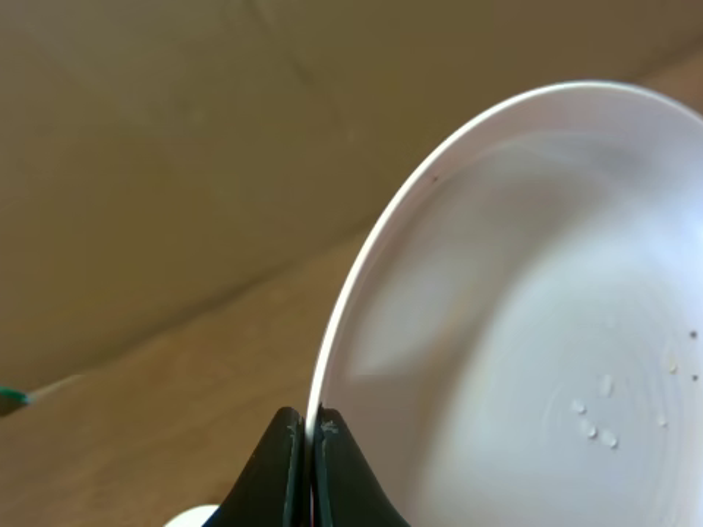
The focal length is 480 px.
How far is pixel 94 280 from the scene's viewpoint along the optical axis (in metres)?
0.571

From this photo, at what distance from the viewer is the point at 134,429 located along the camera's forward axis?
56.4 centimetres

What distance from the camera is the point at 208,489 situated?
45.2 cm

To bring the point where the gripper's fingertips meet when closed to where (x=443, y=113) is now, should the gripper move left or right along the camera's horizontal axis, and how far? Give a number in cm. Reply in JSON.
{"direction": "right", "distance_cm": 9.4}

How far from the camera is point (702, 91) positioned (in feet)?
1.384

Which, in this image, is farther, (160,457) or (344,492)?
(160,457)

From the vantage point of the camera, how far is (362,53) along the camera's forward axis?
39.7 centimetres

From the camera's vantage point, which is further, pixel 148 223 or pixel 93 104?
pixel 148 223

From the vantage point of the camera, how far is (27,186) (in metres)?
0.448

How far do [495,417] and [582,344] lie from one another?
35 millimetres

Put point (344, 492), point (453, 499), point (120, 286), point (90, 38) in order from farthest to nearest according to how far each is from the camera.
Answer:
point (120, 286) → point (90, 38) → point (453, 499) → point (344, 492)

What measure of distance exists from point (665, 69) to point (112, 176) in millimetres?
528

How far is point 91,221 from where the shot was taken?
1.623ft

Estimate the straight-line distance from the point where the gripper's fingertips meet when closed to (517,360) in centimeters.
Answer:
7.6

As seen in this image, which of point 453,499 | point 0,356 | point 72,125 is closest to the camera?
point 453,499

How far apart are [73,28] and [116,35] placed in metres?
0.031

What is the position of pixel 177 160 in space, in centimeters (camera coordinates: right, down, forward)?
(-16.8, -10.0, 44.7)

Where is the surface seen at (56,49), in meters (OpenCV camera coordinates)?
(-0.232, -0.169, 0.352)

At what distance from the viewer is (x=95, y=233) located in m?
0.509

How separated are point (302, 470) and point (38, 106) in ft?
1.432

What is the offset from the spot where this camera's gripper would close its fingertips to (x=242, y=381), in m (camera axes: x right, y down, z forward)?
(-0.111, 0.095, 0.417)

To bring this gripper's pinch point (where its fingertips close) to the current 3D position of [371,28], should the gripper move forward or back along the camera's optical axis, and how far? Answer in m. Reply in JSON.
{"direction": "forward", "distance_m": 0.289}

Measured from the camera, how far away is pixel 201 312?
628 millimetres

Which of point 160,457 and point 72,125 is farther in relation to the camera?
point 160,457

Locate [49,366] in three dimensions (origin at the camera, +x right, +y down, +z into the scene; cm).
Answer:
(-49.5, 16.9, 73.3)

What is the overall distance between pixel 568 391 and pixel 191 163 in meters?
0.399

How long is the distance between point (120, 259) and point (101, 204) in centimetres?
9.2
